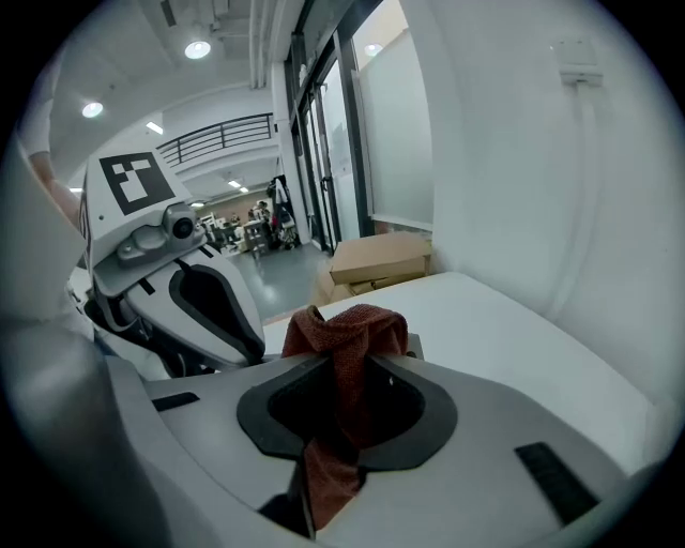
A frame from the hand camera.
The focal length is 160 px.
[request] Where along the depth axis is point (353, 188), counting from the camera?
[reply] about 1.39 m
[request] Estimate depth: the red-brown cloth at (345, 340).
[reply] about 0.09 m
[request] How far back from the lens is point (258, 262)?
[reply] about 3.00 m
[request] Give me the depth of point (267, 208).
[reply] about 3.50 m
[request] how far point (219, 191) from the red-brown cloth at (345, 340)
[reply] about 5.32 m
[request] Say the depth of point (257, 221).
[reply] about 3.36 m
